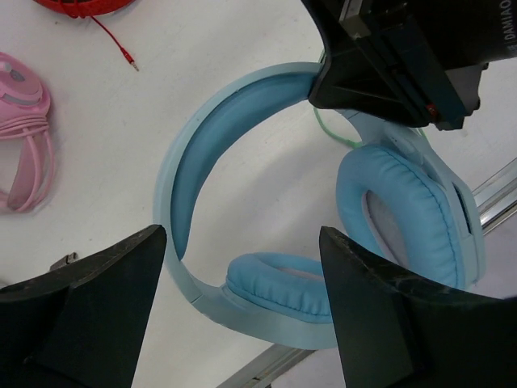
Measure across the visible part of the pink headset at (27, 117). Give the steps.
Actual span ~ 18.8 cm
Opposite edges: (27, 68), (27, 209)
Span in pixels = 209 - 68 = 141 px
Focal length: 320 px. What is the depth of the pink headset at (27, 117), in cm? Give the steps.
Depth = focal length * actual span / span in pixels = 320 * 18.8 / 141 = 42.7 cm
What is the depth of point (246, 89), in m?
0.183
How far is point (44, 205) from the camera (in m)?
0.459
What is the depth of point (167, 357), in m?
0.428
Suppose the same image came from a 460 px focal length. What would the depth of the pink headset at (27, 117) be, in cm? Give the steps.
Depth = focal length * actual span / span in pixels = 460 * 18.8 / 141 = 61.3 cm
